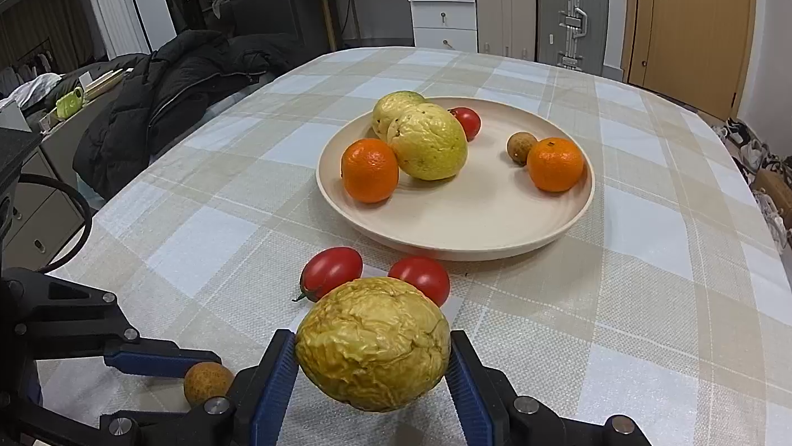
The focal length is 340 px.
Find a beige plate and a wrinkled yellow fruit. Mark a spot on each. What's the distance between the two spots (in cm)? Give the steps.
Beige plate: at (488, 213), depth ~ 22.1 cm
Wrinkled yellow fruit: at (374, 342), depth ~ 9.3 cm
Difference in the image plane ~ 9.5 cm
Depth difference = 22.1 - 9.3 = 12.8 cm
Total distance = sqrt(difference in the image plane**2 + depth difference**2) = sqrt(9.5**2 + 12.8**2) = 15.9 cm
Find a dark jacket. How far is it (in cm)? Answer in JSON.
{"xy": [169, 89], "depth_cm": 61.8}
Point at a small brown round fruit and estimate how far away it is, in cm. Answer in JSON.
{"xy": [206, 380], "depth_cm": 13.7}
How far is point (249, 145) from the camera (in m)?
0.348
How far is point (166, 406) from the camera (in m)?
0.155
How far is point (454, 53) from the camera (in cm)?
50.4
